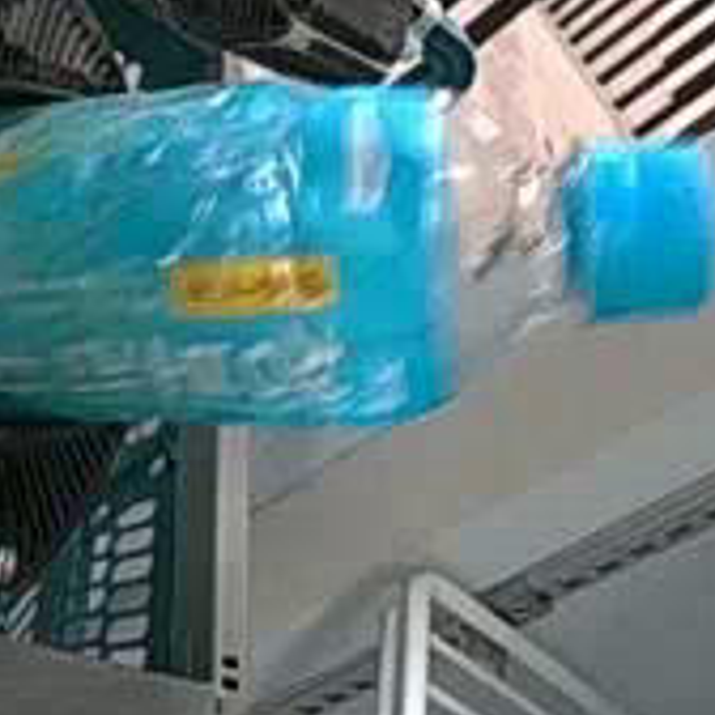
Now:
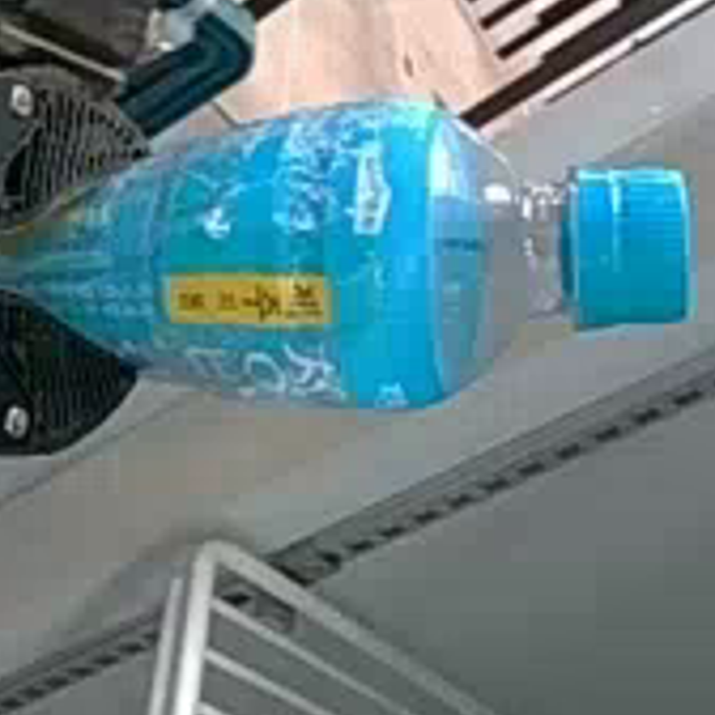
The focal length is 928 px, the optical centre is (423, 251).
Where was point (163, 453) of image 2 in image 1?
[375, 481]
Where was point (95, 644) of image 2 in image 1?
[301, 693]
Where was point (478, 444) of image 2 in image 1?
[698, 468]
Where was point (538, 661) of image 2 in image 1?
out of view
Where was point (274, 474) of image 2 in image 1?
[485, 503]
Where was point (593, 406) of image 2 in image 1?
out of view
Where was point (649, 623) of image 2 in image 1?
out of view
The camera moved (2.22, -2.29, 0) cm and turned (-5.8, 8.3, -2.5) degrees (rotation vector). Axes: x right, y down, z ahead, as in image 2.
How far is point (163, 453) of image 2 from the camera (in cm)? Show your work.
In image 1: (375, 481)
Lens distortion: small
With the camera's turn undone = (375, 481) rotated by (5.8, -8.3, 2.5) degrees = (232, 381)
Disparity in y = 381 − 453 = -72 px
Pixels from centre = 381 − 251 = 130 px
Depth = (focal length × move down − pixels from centre × move ahead) ÷ disparity = (928 × (-2.29) − 130 × 0) ÷ (-72) = (-2125.12 − 0) ÷ (-72) = -2125.12 ÷ (-72) = 29.5 cm
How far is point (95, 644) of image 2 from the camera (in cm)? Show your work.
In image 1: (301, 693)
Lens distortion: small
With the camera's turn undone = (301, 693) rotated by (5.8, -8.3, 2.5) degrees = (151, 586)
Disparity in y = 586 − 644 = -58 px
Pixels from centre = 586 − 251 = 335 px
Depth = (focal length × move down − pixels from centre × move ahead) ÷ disparity = (928 × (-2.29) − 335 × 0) ÷ (-58) = (-2125.12 − 0) ÷ (-58) = -2125.12 ÷ (-58) = 36.6 cm
